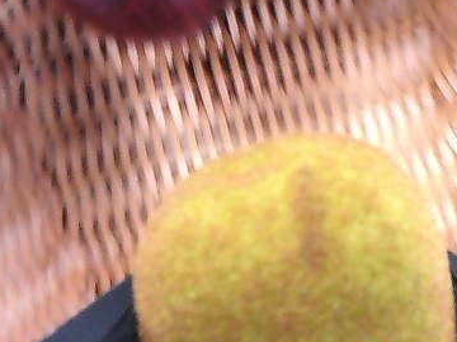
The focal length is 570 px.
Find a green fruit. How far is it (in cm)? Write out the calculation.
Position in the image: (293, 299)
Opposite edges: (135, 283), (450, 283)
Apparent span = 450 - 135 = 315 px
Actual span ≈ 4.9 cm
Depth = focal length × actual span / apparent span = 570 × 4.9 / 315 = 8.9 cm
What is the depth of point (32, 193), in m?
0.191
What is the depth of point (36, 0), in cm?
18.3
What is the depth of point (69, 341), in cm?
8.6
